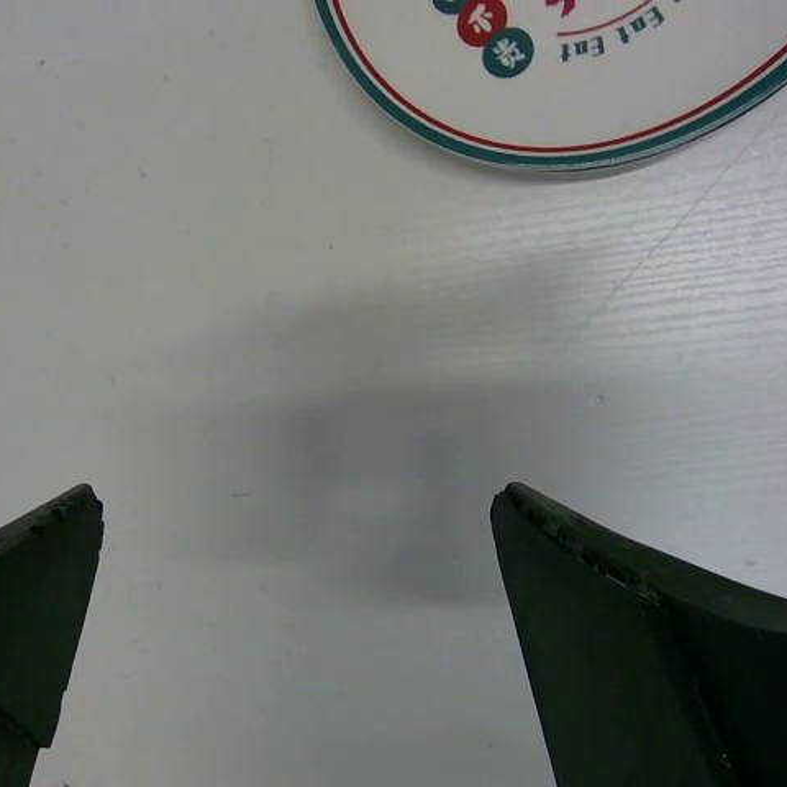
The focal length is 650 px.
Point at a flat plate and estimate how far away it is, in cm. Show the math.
Pixel: (623, 99)
Edges: (361, 86), (782, 86)
Apparent size = 782 - 361 = 421 px
Actual size ≈ 12.6 cm
Distance = focal length × actual size / apparent size = 650 × 12.6 / 421 = 19.5 cm
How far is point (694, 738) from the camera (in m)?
0.073
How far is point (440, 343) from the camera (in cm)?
24.7
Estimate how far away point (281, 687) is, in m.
0.292
